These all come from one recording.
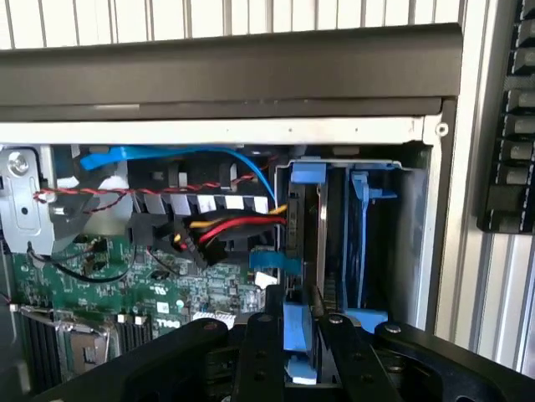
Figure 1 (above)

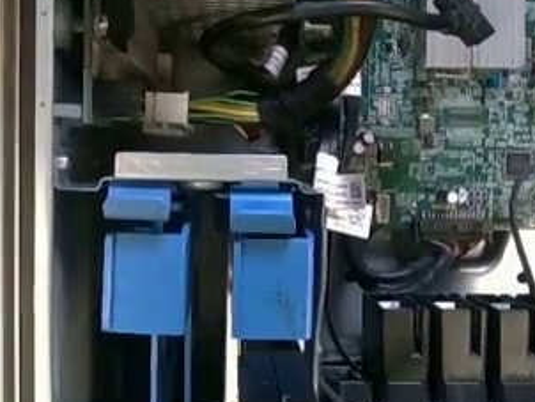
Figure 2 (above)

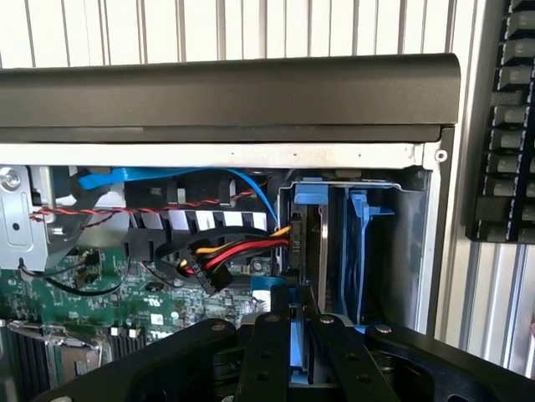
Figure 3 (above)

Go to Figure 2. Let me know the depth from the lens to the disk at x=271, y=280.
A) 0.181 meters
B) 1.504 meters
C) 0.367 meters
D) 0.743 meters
A) 0.181 meters
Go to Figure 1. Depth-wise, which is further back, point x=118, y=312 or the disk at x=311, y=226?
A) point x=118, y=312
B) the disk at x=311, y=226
A) point x=118, y=312
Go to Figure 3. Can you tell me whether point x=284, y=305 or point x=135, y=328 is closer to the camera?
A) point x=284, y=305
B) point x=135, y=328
A) point x=284, y=305
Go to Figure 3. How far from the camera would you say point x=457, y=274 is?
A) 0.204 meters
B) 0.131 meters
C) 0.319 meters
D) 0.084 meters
C) 0.319 meters
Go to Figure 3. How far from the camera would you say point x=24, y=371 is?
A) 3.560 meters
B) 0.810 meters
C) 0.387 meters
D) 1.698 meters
C) 0.387 meters
